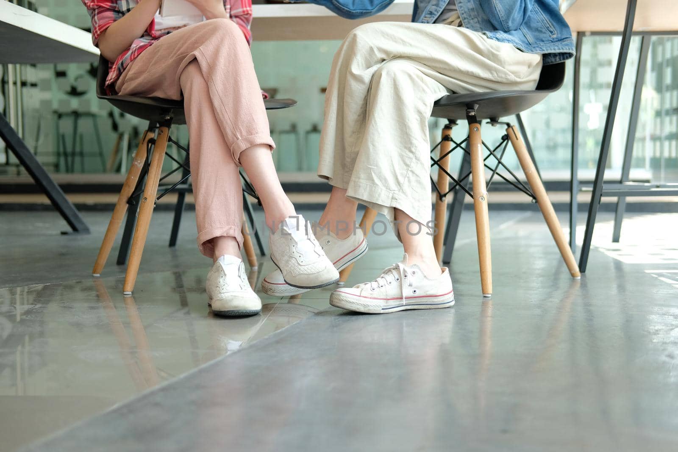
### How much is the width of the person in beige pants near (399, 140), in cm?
Roughly 42.9 centimeters.

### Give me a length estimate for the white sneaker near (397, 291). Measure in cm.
Roughly 23.9 centimeters.

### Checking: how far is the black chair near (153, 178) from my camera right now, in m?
Roughly 2.134 meters.

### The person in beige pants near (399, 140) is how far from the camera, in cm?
Roughly 191.8 centimeters.

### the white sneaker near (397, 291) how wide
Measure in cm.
Roughly 8.7 centimeters.

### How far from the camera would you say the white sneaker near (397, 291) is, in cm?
Roughly 189.2 centimeters.

